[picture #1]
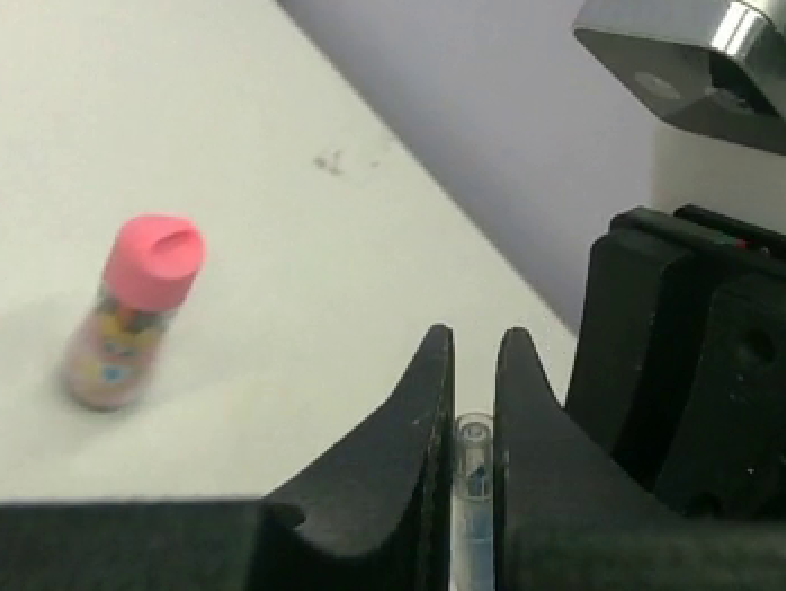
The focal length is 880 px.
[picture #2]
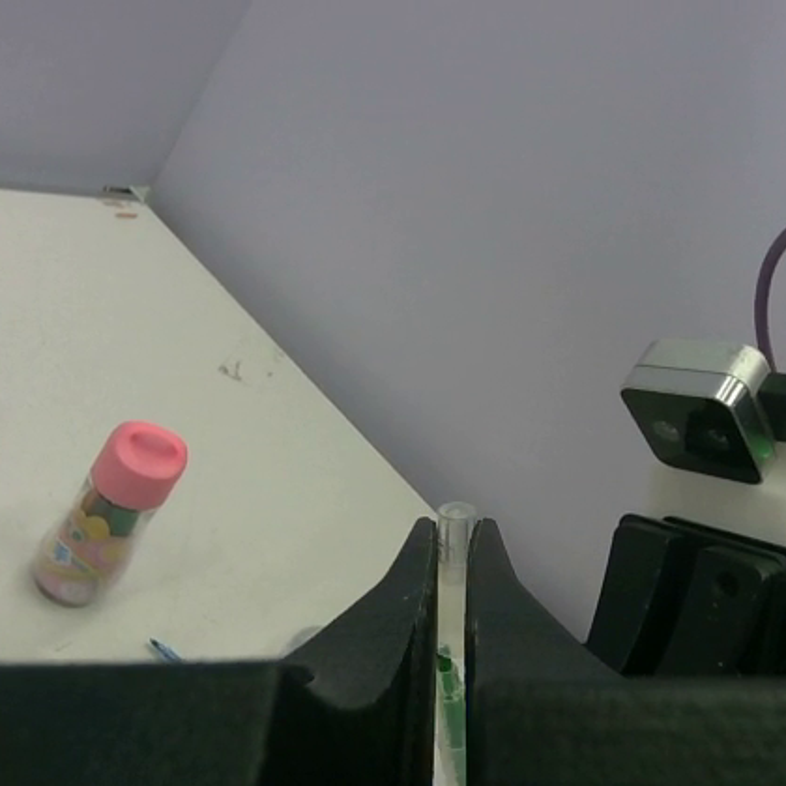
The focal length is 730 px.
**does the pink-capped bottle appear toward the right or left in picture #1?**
left

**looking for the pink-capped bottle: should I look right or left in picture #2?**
left

